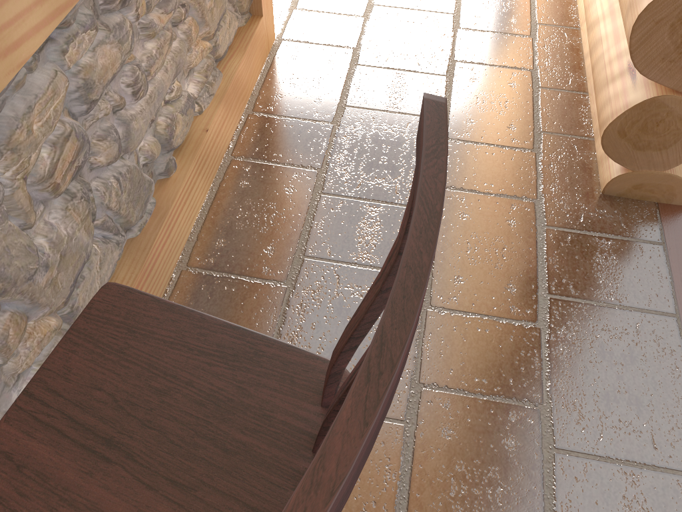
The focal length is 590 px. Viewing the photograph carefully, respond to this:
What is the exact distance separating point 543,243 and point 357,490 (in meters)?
1.07

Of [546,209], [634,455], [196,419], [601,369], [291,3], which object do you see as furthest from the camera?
[291,3]

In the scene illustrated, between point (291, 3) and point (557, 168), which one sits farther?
point (291, 3)

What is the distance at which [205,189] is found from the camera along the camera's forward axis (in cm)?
215

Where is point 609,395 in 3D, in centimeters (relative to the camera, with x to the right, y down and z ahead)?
(78, 41, 173)

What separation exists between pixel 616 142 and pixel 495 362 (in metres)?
0.89

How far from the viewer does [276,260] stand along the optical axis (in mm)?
2002

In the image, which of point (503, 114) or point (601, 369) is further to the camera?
point (503, 114)

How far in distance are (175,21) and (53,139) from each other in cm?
74

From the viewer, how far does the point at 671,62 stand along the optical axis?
1768 mm

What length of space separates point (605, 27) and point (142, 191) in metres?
1.82

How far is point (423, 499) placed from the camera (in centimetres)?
154

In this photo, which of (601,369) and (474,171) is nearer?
(601,369)

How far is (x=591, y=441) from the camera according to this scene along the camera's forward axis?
1.64 m

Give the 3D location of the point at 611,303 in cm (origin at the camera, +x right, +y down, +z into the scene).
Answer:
(88, 15, 192)

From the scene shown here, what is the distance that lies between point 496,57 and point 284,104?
103 centimetres

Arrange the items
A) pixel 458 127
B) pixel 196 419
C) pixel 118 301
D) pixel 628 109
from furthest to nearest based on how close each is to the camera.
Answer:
pixel 458 127
pixel 628 109
pixel 118 301
pixel 196 419

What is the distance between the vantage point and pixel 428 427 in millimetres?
1656

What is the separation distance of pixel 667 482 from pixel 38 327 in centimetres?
164

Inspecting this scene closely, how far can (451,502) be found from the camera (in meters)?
1.54

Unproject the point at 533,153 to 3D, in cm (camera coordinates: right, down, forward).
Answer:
(76, -41, 235)

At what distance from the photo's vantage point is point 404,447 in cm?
162

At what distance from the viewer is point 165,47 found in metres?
1.75
